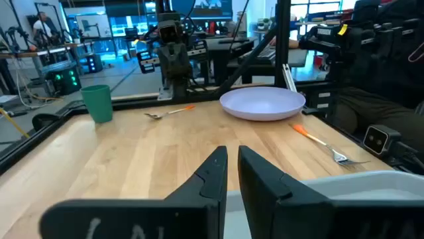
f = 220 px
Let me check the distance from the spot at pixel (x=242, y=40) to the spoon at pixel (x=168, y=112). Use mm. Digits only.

742

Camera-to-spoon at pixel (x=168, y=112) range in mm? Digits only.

691

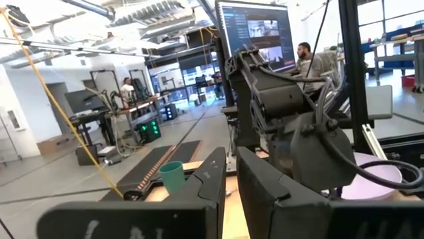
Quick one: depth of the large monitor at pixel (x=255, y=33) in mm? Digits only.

1256

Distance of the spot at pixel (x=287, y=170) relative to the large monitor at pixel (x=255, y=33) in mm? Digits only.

1177

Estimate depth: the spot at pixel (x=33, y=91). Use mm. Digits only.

5551

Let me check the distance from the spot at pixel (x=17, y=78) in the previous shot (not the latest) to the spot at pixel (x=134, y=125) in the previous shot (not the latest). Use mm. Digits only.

4952

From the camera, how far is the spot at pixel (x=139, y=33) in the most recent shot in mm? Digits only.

5785

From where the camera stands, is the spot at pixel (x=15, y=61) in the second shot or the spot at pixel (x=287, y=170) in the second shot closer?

spot at pixel (x=287, y=170) in the second shot

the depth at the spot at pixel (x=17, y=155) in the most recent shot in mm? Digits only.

5493

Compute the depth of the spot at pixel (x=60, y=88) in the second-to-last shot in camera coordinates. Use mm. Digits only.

4325

